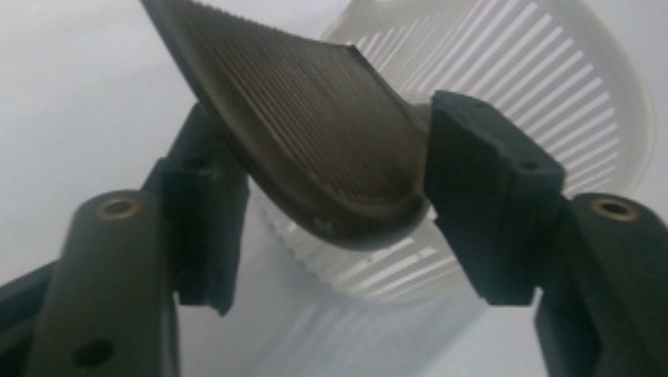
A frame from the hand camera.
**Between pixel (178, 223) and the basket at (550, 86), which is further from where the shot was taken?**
the basket at (550, 86)

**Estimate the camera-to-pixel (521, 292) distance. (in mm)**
93 millimetres

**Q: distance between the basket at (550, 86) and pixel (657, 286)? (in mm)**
172 millimetres

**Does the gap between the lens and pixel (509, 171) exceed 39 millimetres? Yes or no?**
yes

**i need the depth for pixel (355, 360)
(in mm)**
200 millimetres

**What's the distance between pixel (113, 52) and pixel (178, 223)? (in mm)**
172 millimetres

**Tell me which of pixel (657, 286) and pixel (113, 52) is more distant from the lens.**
pixel (113, 52)

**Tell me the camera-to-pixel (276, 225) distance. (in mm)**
201 millimetres

